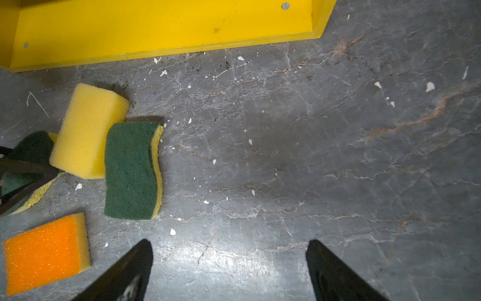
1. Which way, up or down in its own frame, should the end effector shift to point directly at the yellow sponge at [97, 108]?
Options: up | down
up
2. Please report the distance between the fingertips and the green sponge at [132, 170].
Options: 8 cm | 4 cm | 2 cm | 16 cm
16 cm
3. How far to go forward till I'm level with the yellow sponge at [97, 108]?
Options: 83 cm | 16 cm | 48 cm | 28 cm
16 cm
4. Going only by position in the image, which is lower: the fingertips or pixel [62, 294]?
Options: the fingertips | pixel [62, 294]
pixel [62, 294]
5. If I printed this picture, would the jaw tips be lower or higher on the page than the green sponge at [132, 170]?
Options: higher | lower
lower
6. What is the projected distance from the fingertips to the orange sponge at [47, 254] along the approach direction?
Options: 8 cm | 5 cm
8 cm
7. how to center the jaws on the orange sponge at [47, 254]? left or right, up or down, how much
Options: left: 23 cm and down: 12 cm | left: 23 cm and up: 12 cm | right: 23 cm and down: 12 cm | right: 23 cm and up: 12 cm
left: 23 cm and down: 12 cm
